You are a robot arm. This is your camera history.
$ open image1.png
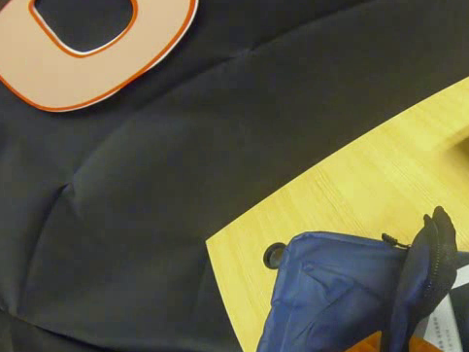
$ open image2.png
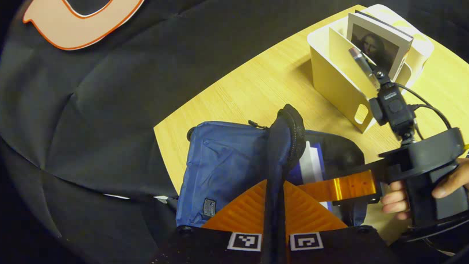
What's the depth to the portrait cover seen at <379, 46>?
Approx. 25.6 cm.
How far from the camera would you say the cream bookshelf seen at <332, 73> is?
Approx. 33.3 cm.
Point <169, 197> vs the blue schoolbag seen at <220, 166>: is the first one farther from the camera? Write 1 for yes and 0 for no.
1
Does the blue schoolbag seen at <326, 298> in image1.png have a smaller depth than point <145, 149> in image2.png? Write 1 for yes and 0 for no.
1
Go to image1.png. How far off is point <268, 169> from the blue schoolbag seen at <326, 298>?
Approx. 31.1 cm.
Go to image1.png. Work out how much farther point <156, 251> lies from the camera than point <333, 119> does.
Approx. 10.2 cm.
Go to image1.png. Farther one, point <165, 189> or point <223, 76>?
Point <165, 189>.
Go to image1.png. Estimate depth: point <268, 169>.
Approx. 59.3 cm.
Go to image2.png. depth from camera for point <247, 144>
Approx. 39.9 cm.
